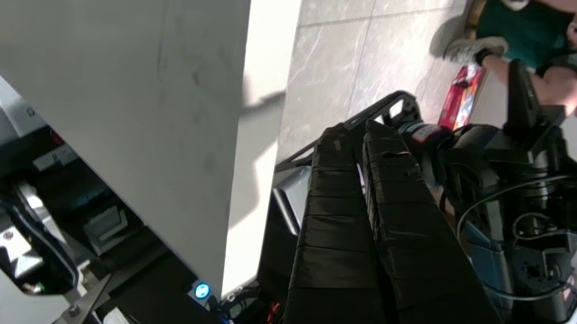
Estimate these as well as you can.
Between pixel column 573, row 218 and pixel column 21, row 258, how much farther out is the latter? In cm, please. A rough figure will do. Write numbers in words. twenty-eight centimetres
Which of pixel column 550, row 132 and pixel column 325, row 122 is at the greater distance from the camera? pixel column 325, row 122
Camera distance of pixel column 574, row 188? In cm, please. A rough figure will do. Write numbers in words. forty-six centimetres
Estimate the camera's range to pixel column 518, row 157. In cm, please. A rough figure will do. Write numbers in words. forty-seven centimetres
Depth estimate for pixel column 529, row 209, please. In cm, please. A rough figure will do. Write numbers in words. forty-nine centimetres
